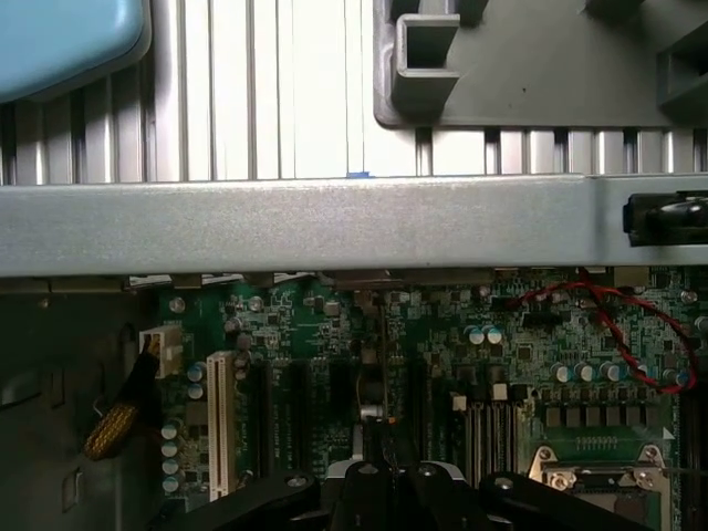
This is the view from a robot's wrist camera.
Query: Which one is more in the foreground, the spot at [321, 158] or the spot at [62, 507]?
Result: the spot at [62, 507]
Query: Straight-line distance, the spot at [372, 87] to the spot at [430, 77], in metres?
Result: approx. 0.051 meters
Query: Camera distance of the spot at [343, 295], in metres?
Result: approx. 0.230 meters
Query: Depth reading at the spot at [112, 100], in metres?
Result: approx. 0.248 meters
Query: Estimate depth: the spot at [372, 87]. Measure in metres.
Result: approx. 0.248 meters
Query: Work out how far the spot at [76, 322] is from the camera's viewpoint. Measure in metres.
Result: approx. 0.175 meters
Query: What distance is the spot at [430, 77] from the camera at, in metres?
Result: approx. 0.206 meters
